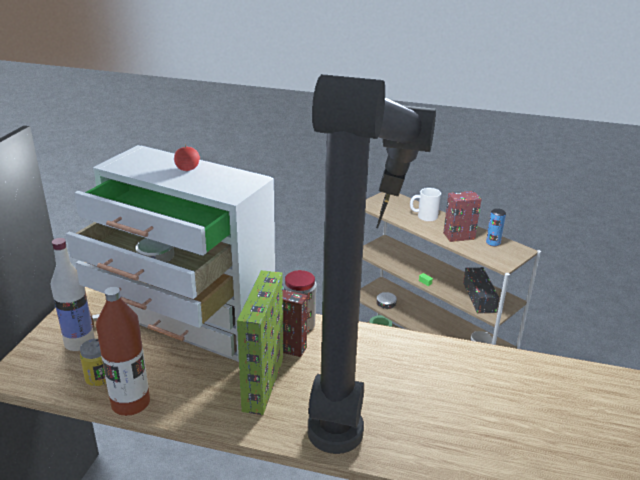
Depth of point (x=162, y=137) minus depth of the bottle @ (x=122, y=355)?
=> Around 3.68 m, I think.
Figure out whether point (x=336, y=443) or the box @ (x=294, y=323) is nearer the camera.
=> I'd say point (x=336, y=443).
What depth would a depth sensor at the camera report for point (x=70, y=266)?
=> Depth: 1.59 m.
